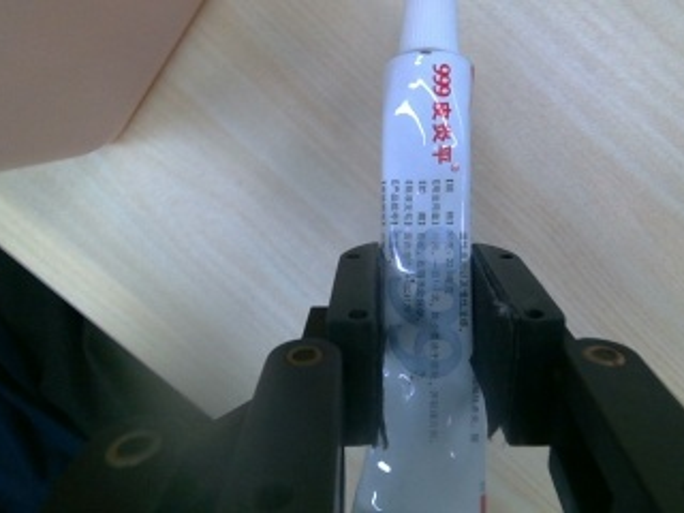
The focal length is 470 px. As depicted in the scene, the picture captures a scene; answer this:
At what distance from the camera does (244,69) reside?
159 mm

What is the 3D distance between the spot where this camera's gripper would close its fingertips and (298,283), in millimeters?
79

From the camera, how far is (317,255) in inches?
6.92

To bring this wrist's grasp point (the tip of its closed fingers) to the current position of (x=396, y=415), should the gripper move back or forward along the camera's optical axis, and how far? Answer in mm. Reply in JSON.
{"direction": "back", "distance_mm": 19}

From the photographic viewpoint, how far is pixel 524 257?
15.7 centimetres

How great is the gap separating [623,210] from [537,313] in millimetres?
94

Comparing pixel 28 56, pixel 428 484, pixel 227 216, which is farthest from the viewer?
pixel 227 216

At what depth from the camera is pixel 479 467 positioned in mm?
91

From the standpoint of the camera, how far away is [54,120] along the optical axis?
13.7 cm

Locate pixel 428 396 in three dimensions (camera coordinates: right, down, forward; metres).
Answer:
(0.018, 0.028, 0.092)

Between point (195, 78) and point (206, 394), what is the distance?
0.132m

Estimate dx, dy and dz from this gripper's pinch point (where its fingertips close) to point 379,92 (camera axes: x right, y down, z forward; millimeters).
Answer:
(-7, -60, 40)

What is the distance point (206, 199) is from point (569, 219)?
13.0 centimetres

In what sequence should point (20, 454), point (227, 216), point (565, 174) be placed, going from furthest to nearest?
point (20, 454) → point (227, 216) → point (565, 174)

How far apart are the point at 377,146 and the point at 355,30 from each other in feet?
0.119

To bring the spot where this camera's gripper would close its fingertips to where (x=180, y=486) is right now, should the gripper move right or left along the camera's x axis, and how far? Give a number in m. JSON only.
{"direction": "left", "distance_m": 0.038}

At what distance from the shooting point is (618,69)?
0.131m

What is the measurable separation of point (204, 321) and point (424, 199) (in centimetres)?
13.3

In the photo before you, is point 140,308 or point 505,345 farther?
point 140,308

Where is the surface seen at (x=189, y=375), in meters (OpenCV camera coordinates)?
(-0.066, 0.052, 0.210)

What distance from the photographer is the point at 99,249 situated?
0.651 feet

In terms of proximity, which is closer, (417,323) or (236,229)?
(417,323)

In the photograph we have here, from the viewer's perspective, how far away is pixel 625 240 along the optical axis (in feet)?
0.481

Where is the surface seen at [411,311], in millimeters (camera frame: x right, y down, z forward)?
(14, 11, 94)

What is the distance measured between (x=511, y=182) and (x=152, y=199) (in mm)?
133

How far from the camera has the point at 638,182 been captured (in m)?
0.140
